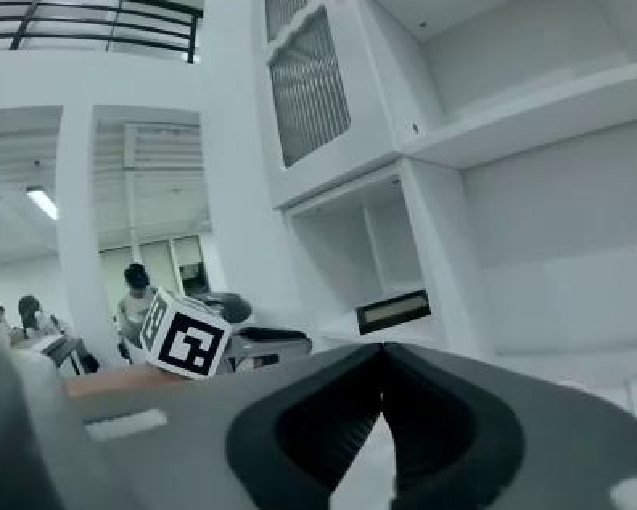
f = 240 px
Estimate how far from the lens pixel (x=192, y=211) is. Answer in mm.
Looks like 4776 mm.
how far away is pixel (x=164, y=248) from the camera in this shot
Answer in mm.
Maybe 5953 mm.
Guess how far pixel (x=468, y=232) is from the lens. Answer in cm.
Pixel (x=468, y=232) sits about 39.7 cm away.
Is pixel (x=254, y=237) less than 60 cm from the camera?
nope
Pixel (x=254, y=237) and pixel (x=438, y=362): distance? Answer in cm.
Around 117.8 cm.
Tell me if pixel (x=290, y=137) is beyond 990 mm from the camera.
nope
